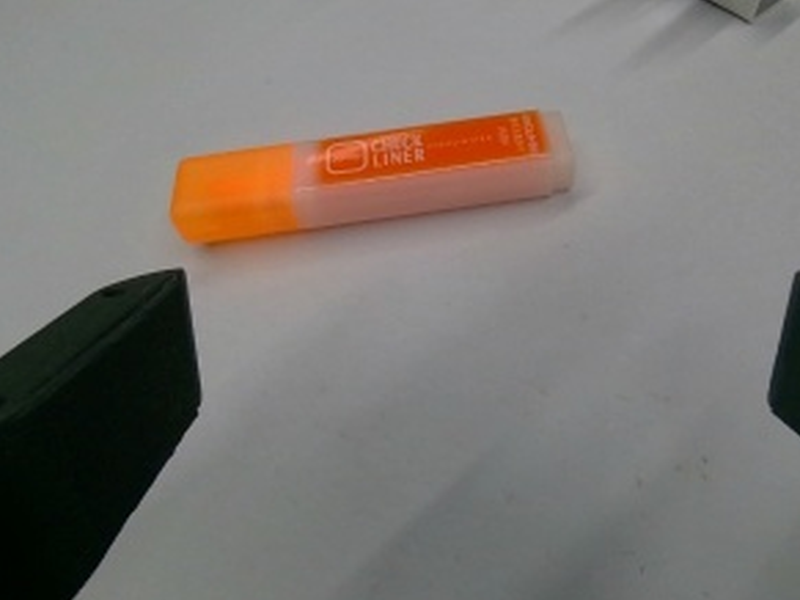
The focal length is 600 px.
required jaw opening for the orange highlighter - 2.5 centimeters.
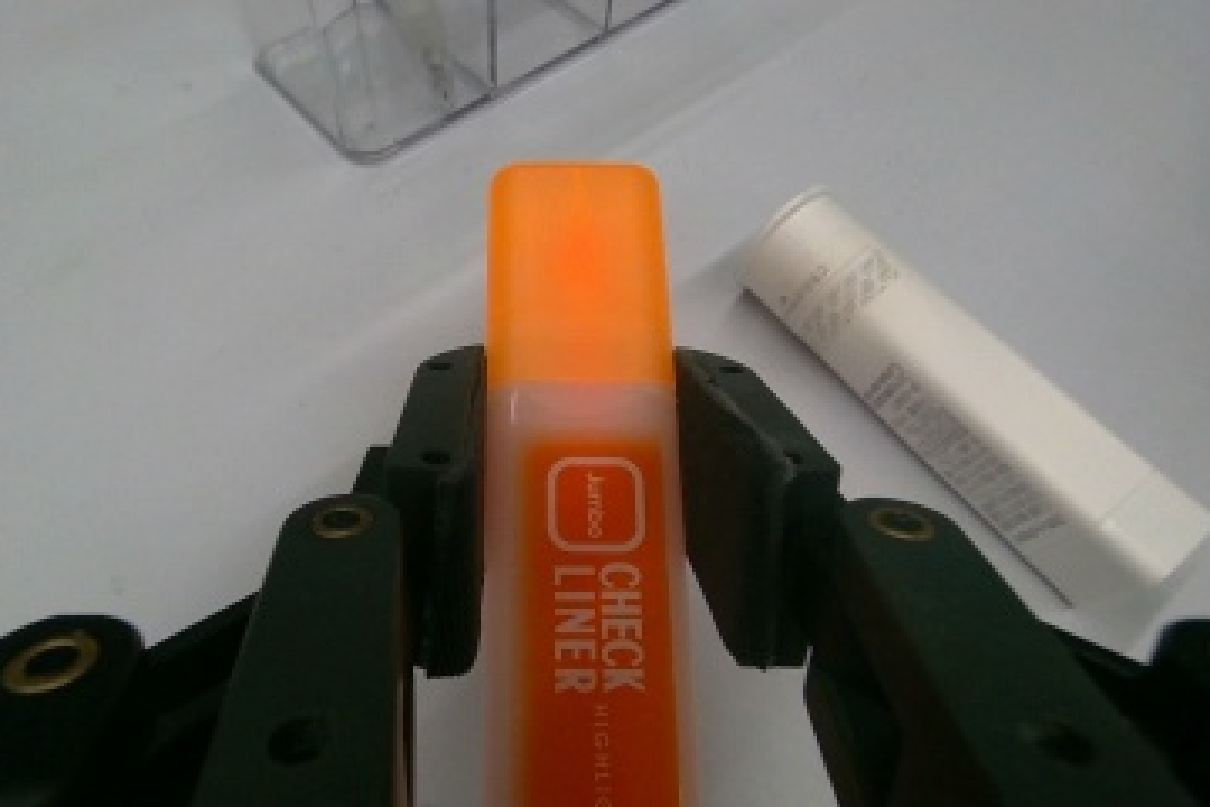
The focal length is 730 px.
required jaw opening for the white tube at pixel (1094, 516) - 2.5 centimeters.
